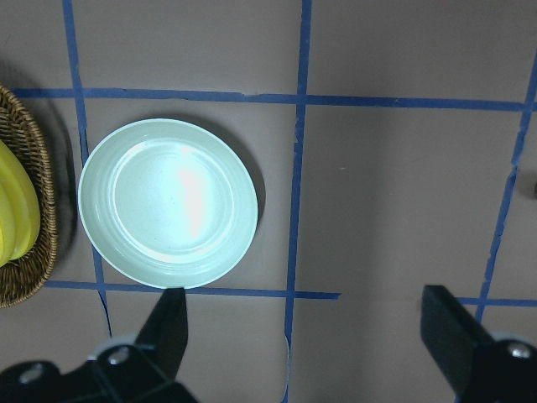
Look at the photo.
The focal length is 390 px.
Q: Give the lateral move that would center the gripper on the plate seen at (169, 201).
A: My estimate is 13.8 cm left.
